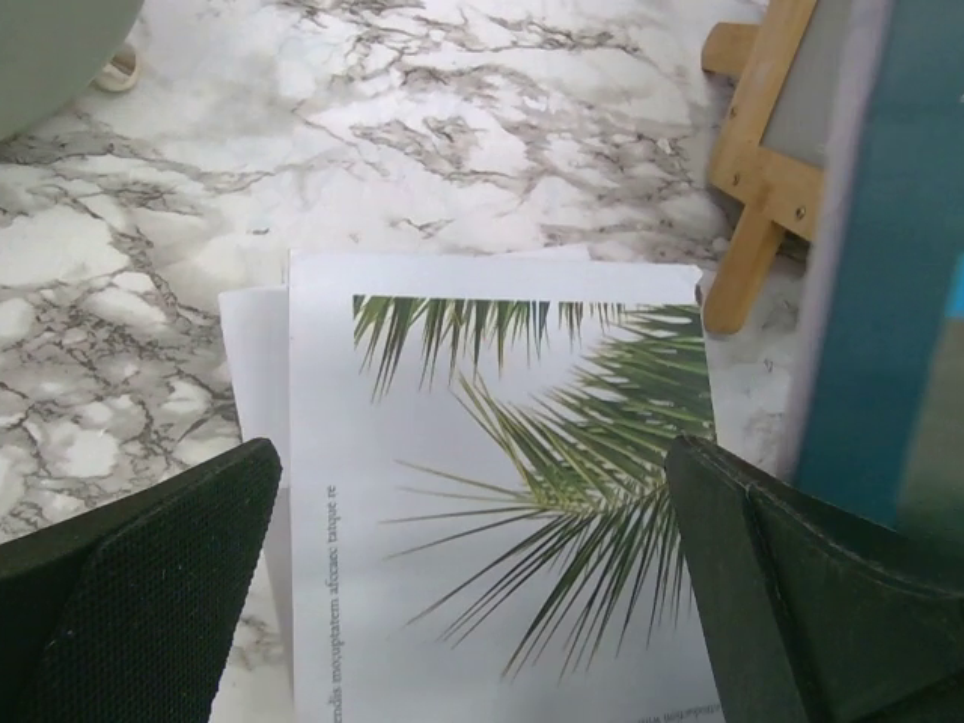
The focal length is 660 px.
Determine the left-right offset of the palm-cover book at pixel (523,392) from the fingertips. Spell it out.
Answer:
fifteen millimetres to the right
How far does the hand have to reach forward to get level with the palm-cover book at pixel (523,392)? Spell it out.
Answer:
seventy-six millimetres
